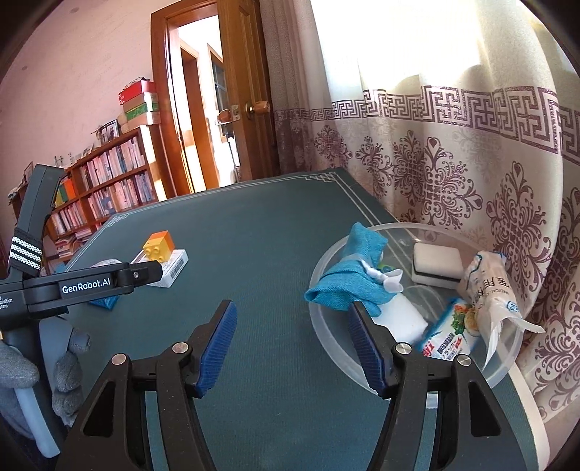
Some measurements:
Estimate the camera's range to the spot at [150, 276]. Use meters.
0.158 meters
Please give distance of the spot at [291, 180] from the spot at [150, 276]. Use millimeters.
456 millimeters
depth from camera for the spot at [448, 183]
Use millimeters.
229 millimeters
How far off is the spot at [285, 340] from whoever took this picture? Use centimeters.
19.2 centimeters
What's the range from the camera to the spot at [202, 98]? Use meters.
2.004 meters
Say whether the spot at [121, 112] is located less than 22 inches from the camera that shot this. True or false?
False
